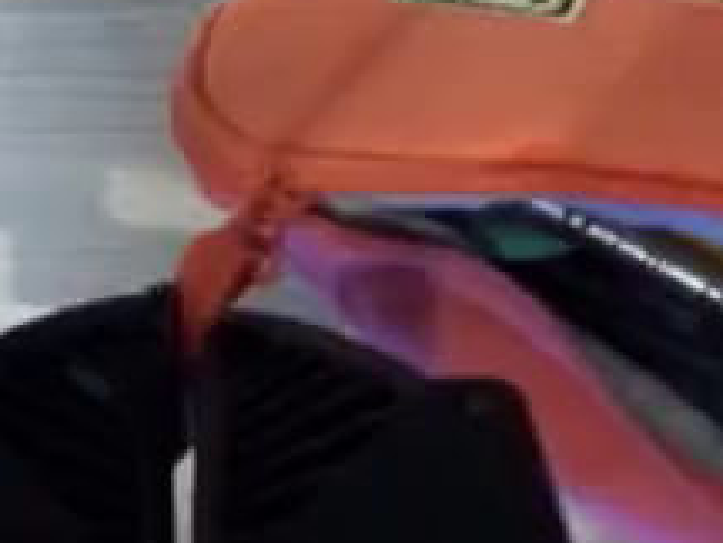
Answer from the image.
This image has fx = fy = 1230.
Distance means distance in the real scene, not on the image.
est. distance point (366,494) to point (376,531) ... 0.5 centimetres
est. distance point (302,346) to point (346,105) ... 7.0 centimetres
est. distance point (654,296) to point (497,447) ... 11.4 centimetres
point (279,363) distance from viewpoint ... 16.5 centimetres
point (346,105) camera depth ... 22.3 centimetres
